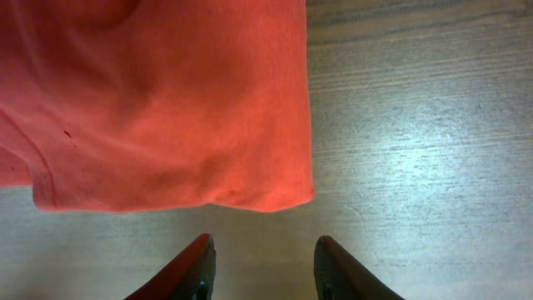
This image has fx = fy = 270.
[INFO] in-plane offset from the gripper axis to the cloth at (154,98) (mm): 59 to the left, then 36 up
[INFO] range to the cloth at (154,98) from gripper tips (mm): 97
